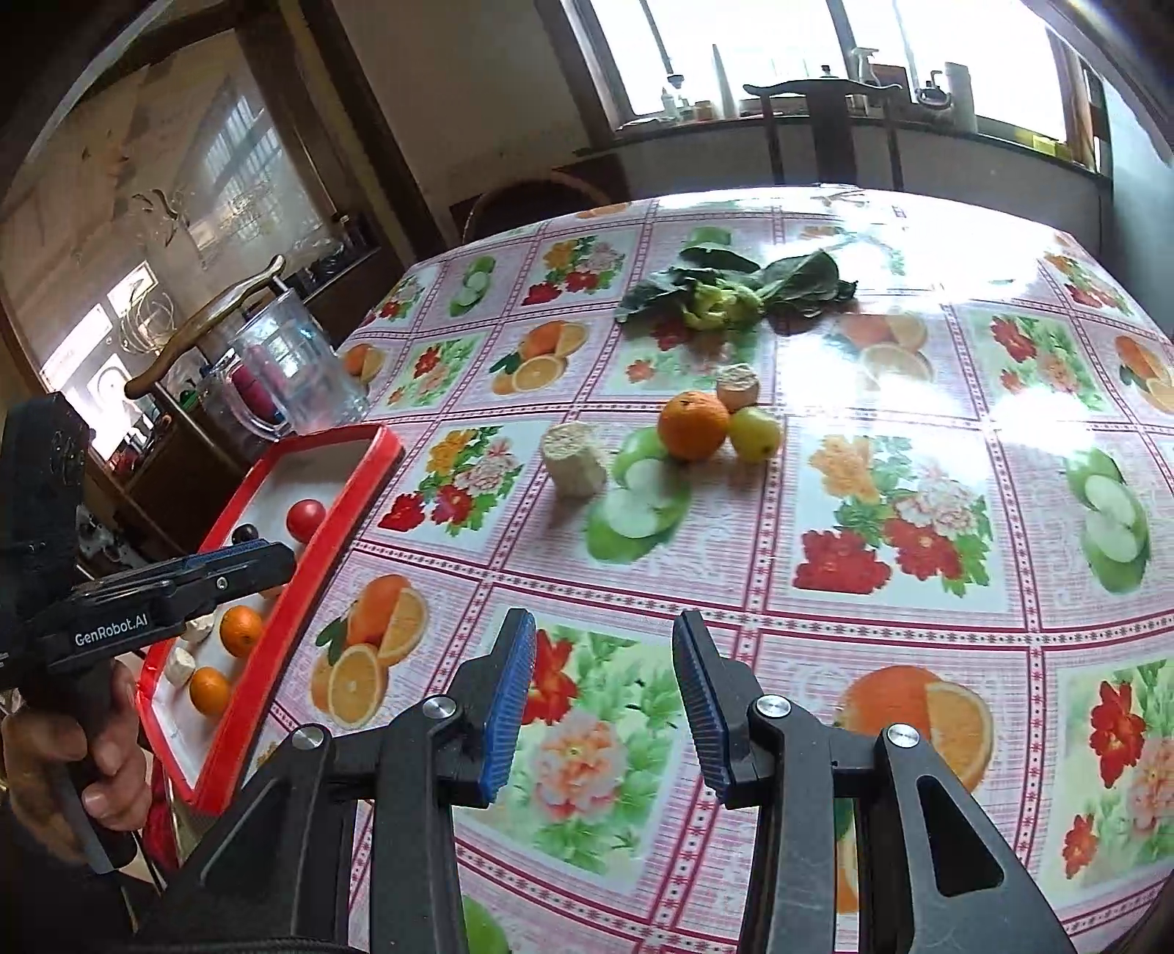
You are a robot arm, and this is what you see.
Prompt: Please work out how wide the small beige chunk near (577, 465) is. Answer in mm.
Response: about 27 millimetres

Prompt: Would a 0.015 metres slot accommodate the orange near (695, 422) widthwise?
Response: no

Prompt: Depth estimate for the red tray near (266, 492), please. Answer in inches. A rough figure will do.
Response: about 14 inches

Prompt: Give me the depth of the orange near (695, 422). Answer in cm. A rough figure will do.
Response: about 21 centimetres

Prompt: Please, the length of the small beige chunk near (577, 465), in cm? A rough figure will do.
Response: about 4 centimetres

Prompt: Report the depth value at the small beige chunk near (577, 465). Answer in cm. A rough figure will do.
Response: about 21 centimetres

